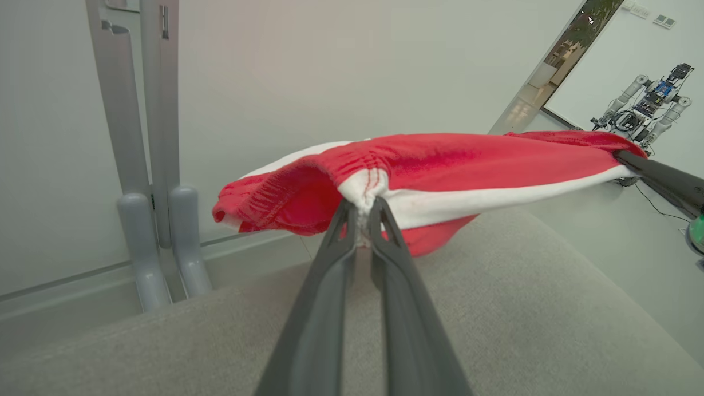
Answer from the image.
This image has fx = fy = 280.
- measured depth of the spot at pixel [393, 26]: 45.7 cm
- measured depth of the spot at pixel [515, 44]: 68.7 cm
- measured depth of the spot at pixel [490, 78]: 73.5 cm
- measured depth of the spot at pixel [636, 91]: 208.7 cm
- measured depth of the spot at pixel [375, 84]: 53.2 cm
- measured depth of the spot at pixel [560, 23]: 72.9 cm
